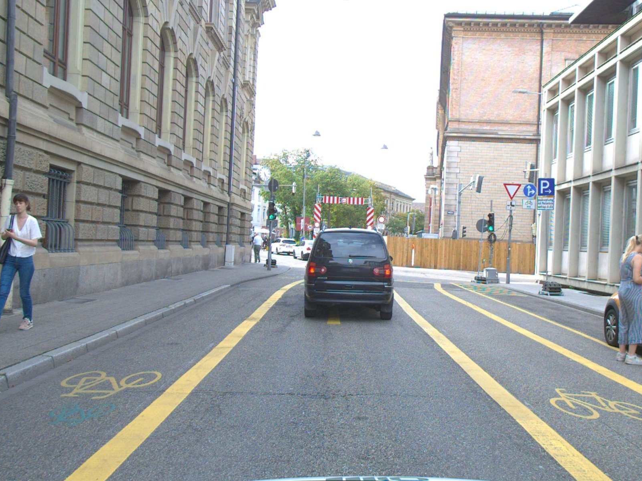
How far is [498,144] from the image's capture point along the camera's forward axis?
4855 cm

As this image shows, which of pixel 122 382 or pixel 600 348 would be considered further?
pixel 600 348

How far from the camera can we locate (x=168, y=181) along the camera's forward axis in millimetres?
20494

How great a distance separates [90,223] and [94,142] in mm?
1693

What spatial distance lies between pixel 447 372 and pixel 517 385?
0.85 metres

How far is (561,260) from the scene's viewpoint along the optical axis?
1070 inches

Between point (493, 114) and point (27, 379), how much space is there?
4607 cm

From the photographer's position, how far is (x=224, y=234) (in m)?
30.9

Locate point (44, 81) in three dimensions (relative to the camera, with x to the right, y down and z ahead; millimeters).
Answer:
(-5036, -2762, 11962)

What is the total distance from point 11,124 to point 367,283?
648 centimetres

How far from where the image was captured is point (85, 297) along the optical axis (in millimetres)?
13722

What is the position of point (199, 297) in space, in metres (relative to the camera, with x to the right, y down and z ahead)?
(-2.96, 1.32, 15.91)

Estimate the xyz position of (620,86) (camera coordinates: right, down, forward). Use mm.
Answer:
(10041, -4931, 21409)

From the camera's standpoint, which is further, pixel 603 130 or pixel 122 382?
pixel 603 130

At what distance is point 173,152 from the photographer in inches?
837

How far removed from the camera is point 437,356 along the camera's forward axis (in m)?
8.75

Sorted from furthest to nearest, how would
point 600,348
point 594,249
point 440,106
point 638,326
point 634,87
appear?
point 440,106 > point 594,249 > point 634,87 > point 600,348 > point 638,326

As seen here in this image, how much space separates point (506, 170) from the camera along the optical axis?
48.5m

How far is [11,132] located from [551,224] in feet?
78.8

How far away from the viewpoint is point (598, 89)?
2335cm

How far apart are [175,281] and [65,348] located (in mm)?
11647

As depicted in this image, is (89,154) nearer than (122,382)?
No

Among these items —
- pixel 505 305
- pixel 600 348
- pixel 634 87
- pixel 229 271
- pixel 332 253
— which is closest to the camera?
pixel 600 348
